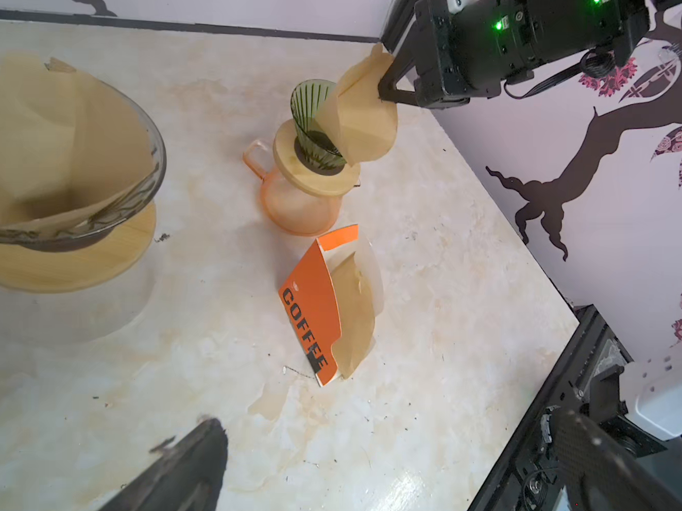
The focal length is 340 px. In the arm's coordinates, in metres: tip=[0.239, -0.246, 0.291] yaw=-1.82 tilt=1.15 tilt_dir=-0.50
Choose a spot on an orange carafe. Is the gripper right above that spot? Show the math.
Orange carafe: at (297, 201)
Going straight down, the gripper lands at: (231, 489)
Offset right in the image ≈ 0.002 m
Offset up in the image ≈ 0.263 m
Image right, in the arm's axes = (cos(yaw), sin(yaw)) = (cos(-1.82), sin(-1.82)) = (-0.247, -0.969)
Image up, in the arm's axes = (-sin(yaw), cos(yaw)) = (0.969, -0.247)
Move = offset right · image right + offset up · image up = 0.002 · (-0.247, -0.969) + 0.263 · (0.969, -0.247) = (0.254, -0.067) m
New position = tip + move = (0.239, -0.246) + (0.254, -0.067) = (0.493, -0.313) m
Distance to move = √(0.254² + (-0.067)²) = 0.263 m
Lined up (within 0.02 m)? 0.263 ≥ 0.02, so no
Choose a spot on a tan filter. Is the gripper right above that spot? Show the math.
Tan filter: at (24, 136)
Going straight down, the gripper lands at: (231, 489)
Offset right in the image ≈ -0.171 m
Offset up in the image ≈ 0.148 m
Image right, in the arm's axes = (cos(yaw), sin(yaw)) = (cos(-1.82), sin(-1.82)) = (-0.247, -0.969)
Image up, in the arm's axes = (-sin(yaw), cos(yaw)) = (0.969, -0.247)
Move = offset right · image right + offset up · image up = -0.171 · (-0.247, -0.969) + 0.148 · (0.969, -0.247) = (0.186, 0.129) m
New position = tip + move = (0.239, -0.246) + (0.186, 0.129) = (0.425, -0.117) m
Distance to move = √(0.186² + 0.129²) = 0.226 m
Lined up (within 0.02 m)? 0.226 ≥ 0.02, so no
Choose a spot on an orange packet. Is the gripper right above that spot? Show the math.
Orange packet: at (313, 319)
Going straight down, the gripper lands at: (231, 489)
Offset right in the image ≈ 0.040 m
Offset up in the image ≈ 0.133 m
Image right, in the arm's axes = (cos(yaw), sin(yaw)) = (cos(-1.82), sin(-1.82)) = (-0.247, -0.969)
Image up, in the arm's axes = (-sin(yaw), cos(yaw)) = (0.969, -0.247)
Move = offset right · image right + offset up · image up = 0.040 · (-0.247, -0.969) + 0.133 · (0.969, -0.247) = (0.119, -0.072) m
New position = tip + move = (0.239, -0.246) + (0.119, -0.072) = (0.358, -0.318) m
Distance to move = √(0.119² + (-0.072)²) = 0.139 m
Lined up (within 0.02 m)? 0.139 ≥ 0.02, so no
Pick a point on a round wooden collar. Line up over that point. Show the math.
Round wooden collar: at (285, 156)
Going straight down, the gripper lands at: (231, 489)
Offset right in the image ≈ -0.026 m (as if seen from straight overhead; perspective puts the point's pixel right of the landing spot)
Offset up in the image ≈ 0.270 m
Image right, in the arm's axes = (cos(yaw), sin(yaw)) = (cos(-1.82), sin(-1.82)) = (-0.247, -0.969)
Image up, in the arm's axes = (-sin(yaw), cos(yaw)) = (0.969, -0.247)
Move = offset right · image right + offset up · image up = -0.026 · (-0.247, -0.969) + 0.270 · (0.969, -0.247) = (0.268, -0.041) m
New position = tip + move = (0.239, -0.246) + (0.268, -0.041) = (0.507, -0.287) m
Distance to move = √(0.268² + (-0.041)²) = 0.271 m
Lined up already (within 0.02 m)? 0.271 ≥ 0.02, so no
